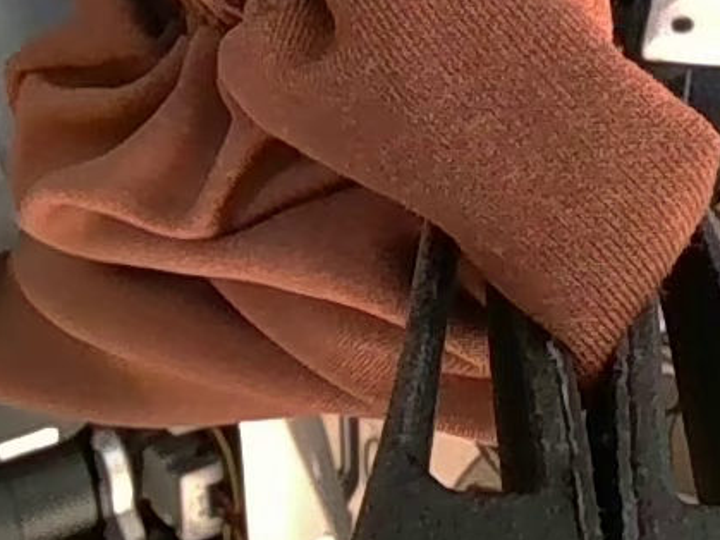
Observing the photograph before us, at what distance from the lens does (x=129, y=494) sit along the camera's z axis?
906mm

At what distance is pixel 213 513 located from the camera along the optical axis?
975mm

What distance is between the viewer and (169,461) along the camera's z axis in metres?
0.945

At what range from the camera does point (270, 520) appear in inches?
36.83

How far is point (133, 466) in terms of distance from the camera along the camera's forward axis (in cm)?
92.2
